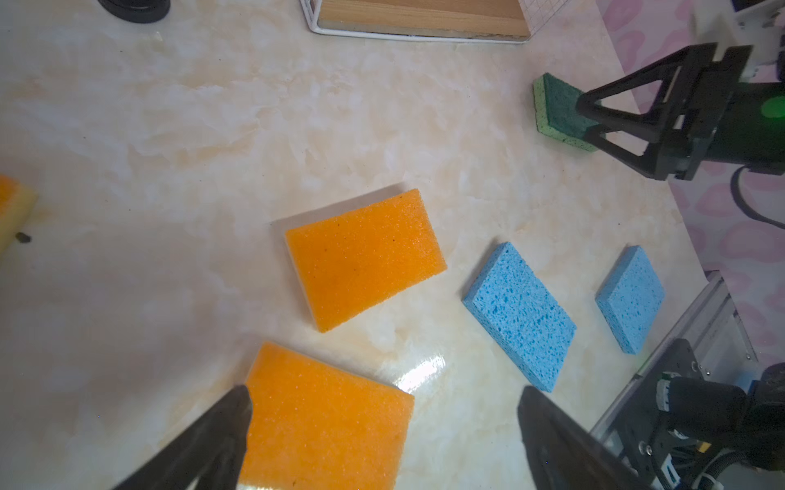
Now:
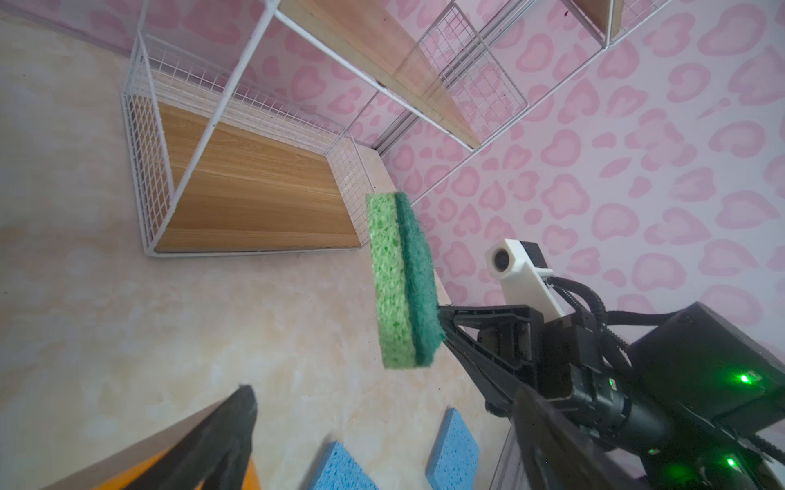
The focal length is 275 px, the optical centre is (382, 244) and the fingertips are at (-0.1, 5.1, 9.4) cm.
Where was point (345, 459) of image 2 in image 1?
[517, 259]
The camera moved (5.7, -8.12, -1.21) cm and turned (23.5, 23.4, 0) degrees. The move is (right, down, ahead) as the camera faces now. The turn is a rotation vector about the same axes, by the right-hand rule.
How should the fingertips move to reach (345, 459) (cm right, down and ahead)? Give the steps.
In image 1: (517, 259)
Lens distortion: small, but non-square pixels can throw off triangulation
Estimated depth ≈ 28.7 cm
Right of the camera ≈ -3.8 cm
Down from the camera ≈ 21.1 cm
Offset = (right, down, depth) - fingertips = (-3.8, 21.1, 28.7) - (-0.1, 5.1, 9.4) = (-3.7, 16.0, 19.3) cm
Would the fingertips close on that exact spot? no
